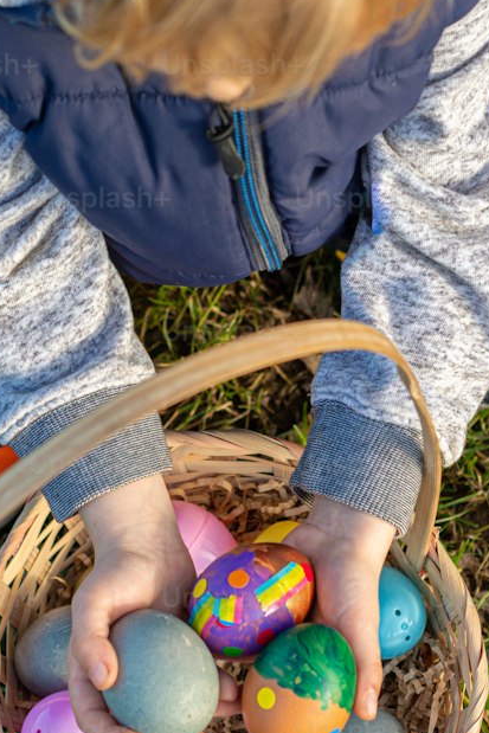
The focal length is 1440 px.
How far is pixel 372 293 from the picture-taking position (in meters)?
2.25

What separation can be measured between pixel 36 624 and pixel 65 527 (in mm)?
170

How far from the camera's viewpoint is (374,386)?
222 cm

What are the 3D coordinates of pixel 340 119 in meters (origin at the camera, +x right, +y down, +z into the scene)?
(0.13, -0.33, 1.90)

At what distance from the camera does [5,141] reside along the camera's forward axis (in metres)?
2.04

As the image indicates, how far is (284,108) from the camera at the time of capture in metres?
1.83

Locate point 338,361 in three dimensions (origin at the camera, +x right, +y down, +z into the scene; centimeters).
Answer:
(15, -1, 229)

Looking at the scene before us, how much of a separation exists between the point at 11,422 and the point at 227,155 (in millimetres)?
573

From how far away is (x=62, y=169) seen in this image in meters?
1.97

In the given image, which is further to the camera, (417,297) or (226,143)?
(417,297)

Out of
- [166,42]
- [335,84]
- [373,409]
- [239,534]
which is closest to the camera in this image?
[166,42]

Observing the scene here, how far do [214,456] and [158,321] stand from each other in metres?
0.38

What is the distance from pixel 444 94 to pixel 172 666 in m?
0.91

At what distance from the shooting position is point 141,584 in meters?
2.23

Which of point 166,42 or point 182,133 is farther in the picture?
point 182,133

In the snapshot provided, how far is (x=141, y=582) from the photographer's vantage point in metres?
2.23

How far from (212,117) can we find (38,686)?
3.58 ft

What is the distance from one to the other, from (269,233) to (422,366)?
0.32 metres

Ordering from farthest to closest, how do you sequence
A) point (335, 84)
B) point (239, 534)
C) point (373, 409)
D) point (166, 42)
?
point (239, 534) > point (373, 409) > point (335, 84) > point (166, 42)

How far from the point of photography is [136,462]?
2222 millimetres

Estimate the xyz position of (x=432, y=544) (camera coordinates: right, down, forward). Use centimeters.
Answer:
(31, 29, 238)

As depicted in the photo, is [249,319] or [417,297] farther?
[249,319]

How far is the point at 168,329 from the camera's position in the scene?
281 centimetres
